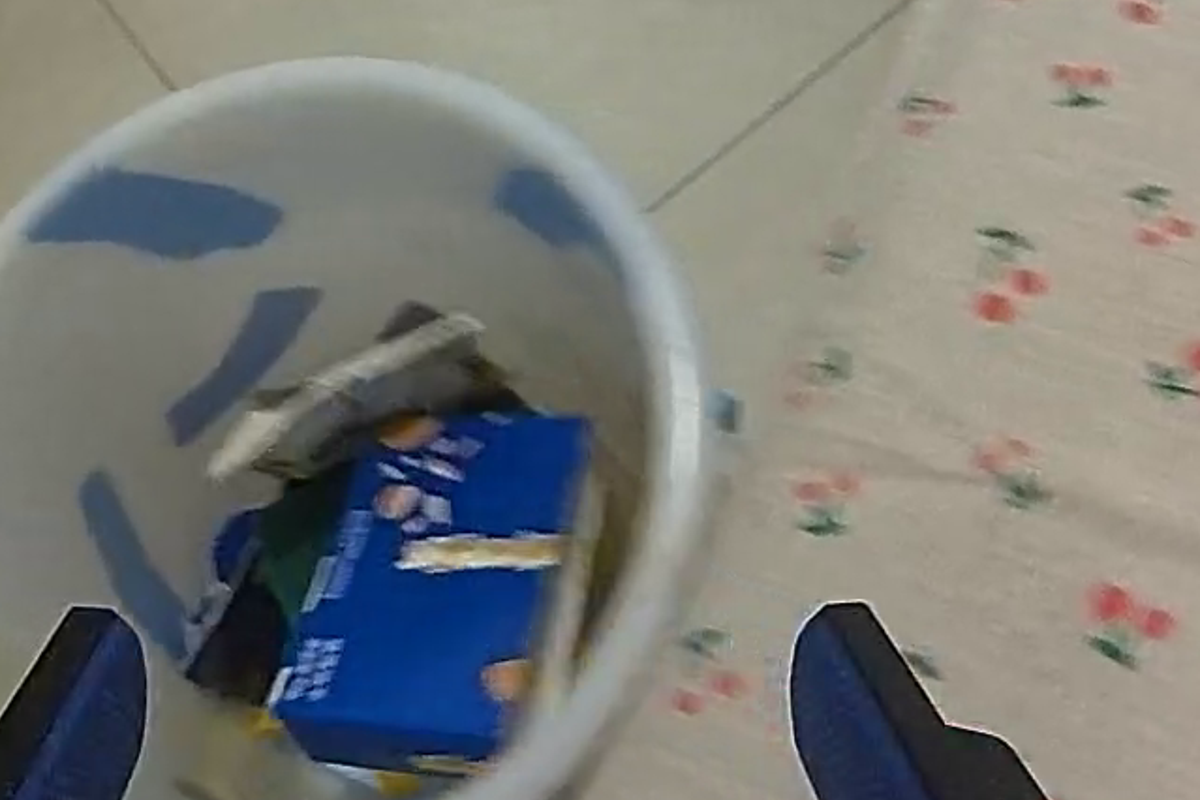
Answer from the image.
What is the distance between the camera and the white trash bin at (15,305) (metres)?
0.270 metres
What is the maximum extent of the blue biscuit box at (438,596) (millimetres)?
93 millimetres
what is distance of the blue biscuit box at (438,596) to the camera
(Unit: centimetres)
26.7 centimetres
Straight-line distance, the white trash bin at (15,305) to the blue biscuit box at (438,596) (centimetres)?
12.5 centimetres
